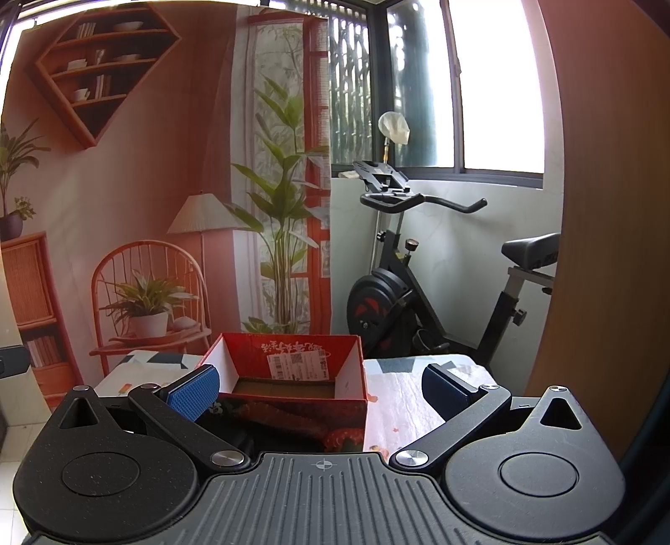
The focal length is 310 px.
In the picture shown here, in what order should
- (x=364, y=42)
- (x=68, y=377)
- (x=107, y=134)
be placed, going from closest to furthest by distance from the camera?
(x=107, y=134) < (x=68, y=377) < (x=364, y=42)

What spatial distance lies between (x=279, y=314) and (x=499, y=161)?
1230 millimetres

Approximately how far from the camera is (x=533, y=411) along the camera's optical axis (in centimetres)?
6.6

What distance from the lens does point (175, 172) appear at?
936 mm

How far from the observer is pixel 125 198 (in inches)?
34.35

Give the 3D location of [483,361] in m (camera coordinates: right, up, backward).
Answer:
(0.603, -0.258, -1.022)

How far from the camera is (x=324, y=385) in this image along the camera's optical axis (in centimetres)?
74.4

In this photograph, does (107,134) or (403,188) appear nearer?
(107,134)

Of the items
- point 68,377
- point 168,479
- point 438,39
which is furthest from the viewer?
point 438,39

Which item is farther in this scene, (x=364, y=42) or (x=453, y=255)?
(x=364, y=42)

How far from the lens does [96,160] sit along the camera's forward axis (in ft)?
2.56

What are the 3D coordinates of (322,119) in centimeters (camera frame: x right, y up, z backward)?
(1.1, 69.9, -113.7)

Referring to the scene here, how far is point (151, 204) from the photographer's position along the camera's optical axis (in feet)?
3.04

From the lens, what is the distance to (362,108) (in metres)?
1.81

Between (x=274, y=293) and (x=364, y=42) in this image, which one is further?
(x=364, y=42)

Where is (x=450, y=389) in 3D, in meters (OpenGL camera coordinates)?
(0.046, -0.034, -0.099)

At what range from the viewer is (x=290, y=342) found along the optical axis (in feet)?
2.33

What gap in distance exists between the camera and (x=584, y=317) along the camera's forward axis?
39.7 centimetres

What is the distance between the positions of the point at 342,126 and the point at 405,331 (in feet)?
4.38

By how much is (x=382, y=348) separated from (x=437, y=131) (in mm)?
1231

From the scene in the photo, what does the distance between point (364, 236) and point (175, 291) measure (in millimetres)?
1095

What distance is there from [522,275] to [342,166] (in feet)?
4.13

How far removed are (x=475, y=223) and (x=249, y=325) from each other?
1.06 metres
